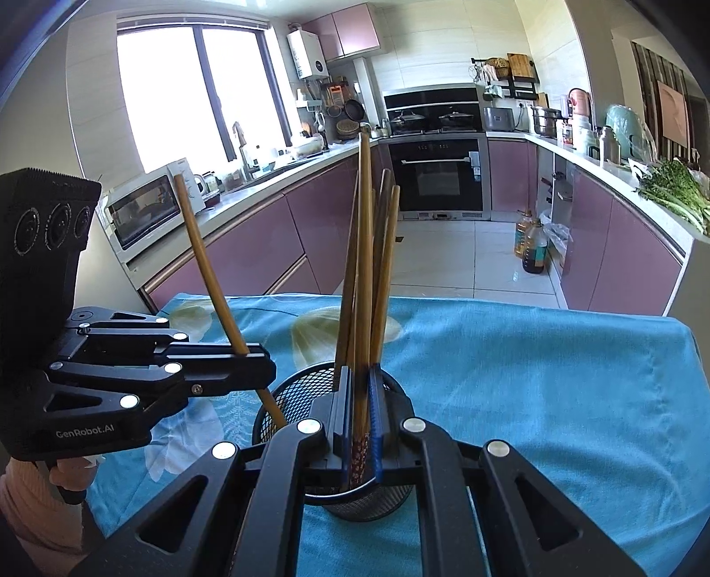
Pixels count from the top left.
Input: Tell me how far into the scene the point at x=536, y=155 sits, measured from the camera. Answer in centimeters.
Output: 141.9cm.
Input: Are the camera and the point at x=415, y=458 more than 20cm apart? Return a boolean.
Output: False
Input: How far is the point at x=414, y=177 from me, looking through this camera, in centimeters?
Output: 210.9cm.
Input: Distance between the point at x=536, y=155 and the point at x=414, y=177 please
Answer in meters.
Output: 1.058m.
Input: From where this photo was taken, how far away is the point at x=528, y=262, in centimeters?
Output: 144.6cm.
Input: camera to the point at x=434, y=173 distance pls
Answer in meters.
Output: 2.025m.
